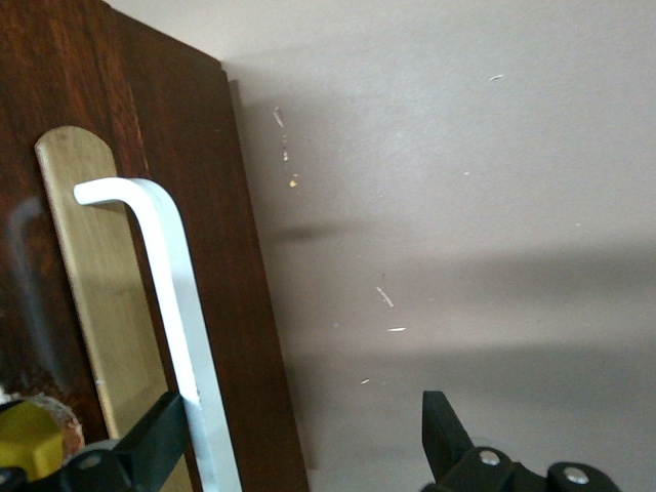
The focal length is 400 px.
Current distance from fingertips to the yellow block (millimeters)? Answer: 96 mm.
